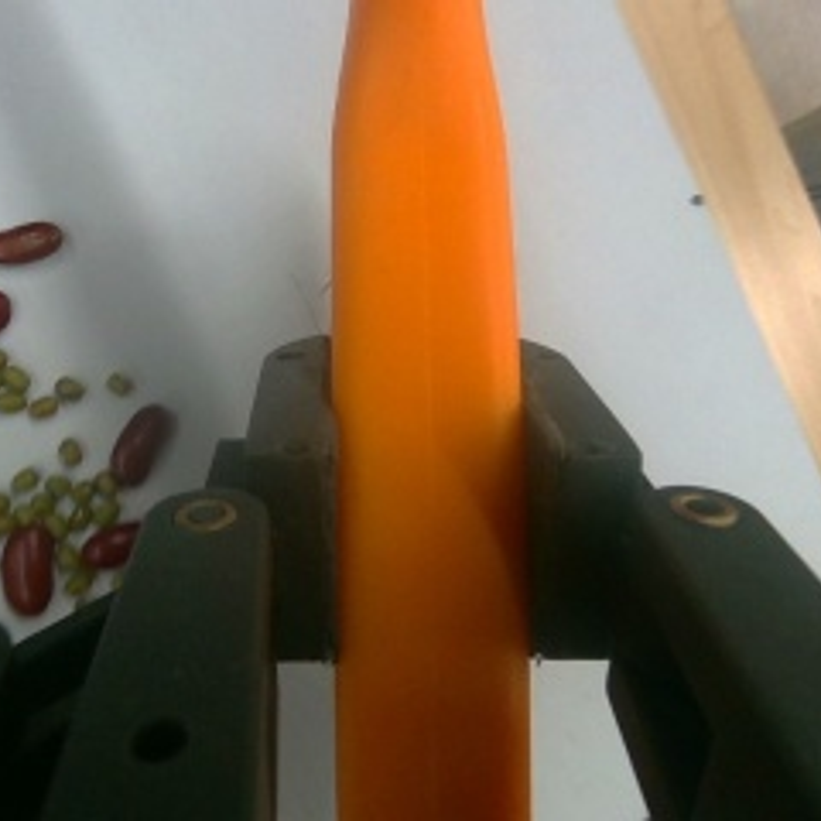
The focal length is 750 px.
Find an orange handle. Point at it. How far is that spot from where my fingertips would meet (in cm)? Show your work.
Where the fingertips would meet: at (413, 453), depth ≈ 11.2 cm
Orange handle: at (422, 323), depth ≈ 7.8 cm
Forward = object depth − fingertip depth = 7.8 − 11.2 = -3.4 cm
Right of the fingertips ≈ -0.2 cm
Down from the fingertips ≈ -1.6 cm
Distance = √(forward² + right² + down²) = √((-3.4)² + (-0.2)² + (-1.6)²) = 3.8 cm
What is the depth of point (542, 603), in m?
0.079
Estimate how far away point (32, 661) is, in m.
0.066
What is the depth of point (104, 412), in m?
0.149
